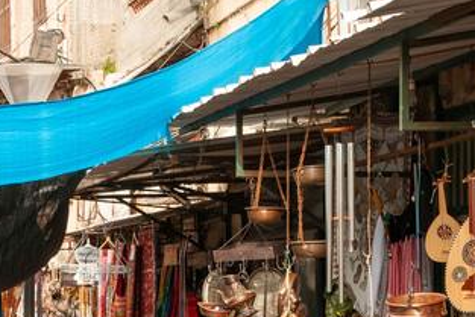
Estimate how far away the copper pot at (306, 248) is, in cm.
900.0
